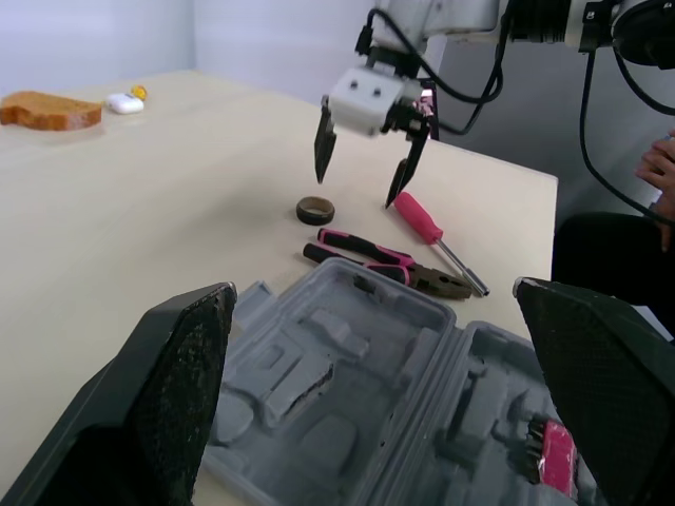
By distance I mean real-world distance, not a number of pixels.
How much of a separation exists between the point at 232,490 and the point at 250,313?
0.118m

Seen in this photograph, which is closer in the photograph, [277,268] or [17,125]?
[277,268]

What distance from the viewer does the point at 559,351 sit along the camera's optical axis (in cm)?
8.4

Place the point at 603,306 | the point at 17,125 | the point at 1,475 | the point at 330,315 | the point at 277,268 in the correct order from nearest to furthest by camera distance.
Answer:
the point at 603,306 < the point at 1,475 < the point at 330,315 < the point at 277,268 < the point at 17,125

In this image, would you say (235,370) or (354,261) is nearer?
(235,370)

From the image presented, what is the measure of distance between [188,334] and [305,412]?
7.48 inches

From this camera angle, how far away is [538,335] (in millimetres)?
91

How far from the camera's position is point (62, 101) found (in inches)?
23.24

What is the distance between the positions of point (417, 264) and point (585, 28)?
8.84 inches

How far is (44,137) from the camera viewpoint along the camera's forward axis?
53.9 centimetres

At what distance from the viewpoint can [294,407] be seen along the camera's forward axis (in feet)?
0.807

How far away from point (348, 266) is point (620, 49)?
10.25 inches

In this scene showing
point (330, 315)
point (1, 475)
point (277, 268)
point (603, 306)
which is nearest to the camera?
point (603, 306)

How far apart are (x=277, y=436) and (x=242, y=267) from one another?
16.9cm

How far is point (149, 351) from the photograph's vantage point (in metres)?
0.064

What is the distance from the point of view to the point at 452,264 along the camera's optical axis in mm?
408

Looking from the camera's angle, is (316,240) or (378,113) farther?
(316,240)

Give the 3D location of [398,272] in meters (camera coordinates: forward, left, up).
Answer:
(0.366, -0.049, -0.019)

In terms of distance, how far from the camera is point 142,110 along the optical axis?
667 mm

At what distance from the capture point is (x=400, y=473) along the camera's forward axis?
213 millimetres

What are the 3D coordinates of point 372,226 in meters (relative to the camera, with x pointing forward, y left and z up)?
(0.452, -0.034, 0.027)

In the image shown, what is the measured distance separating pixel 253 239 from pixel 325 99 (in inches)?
5.76

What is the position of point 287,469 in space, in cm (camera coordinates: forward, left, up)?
(21.5, 2.8, -11.3)
